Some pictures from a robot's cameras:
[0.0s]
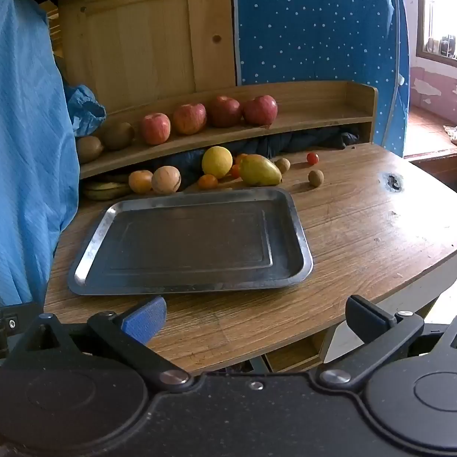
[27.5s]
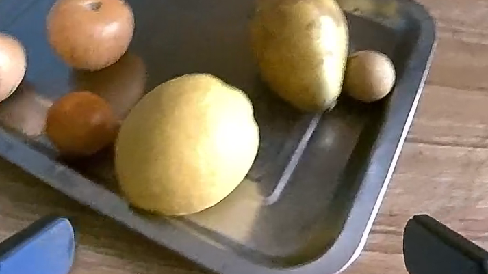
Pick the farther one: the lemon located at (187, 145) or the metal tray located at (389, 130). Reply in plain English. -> Between the lemon located at (187, 145) and the metal tray located at (389, 130), the object deeper in the scene is the metal tray.
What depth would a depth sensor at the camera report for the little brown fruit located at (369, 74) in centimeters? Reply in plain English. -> The camera is separated from the little brown fruit located at (369, 74) by 25.2 centimeters.
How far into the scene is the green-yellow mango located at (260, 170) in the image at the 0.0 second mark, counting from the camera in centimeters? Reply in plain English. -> The camera is separated from the green-yellow mango located at (260, 170) in the image at the 0.0 second mark by 44.5 centimeters.
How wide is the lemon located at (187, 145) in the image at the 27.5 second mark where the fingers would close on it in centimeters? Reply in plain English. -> The lemon located at (187, 145) in the image at the 27.5 second mark measures 6.7 centimeters across.
